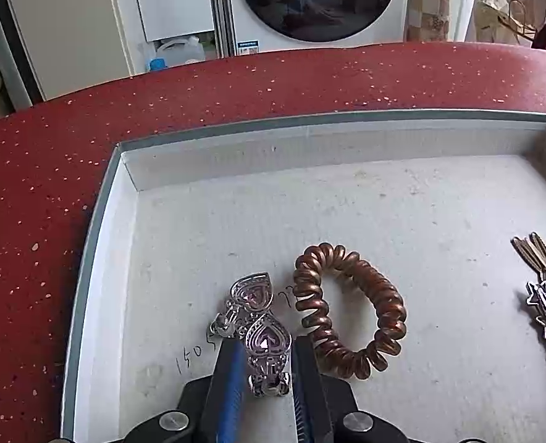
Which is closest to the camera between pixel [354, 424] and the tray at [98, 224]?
pixel [354, 424]
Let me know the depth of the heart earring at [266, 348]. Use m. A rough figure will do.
0.14 metres
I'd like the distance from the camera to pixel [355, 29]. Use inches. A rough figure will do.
44 inches
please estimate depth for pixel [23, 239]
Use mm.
197 millimetres
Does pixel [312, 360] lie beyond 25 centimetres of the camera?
no
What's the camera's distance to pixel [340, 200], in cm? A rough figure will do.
20 centimetres
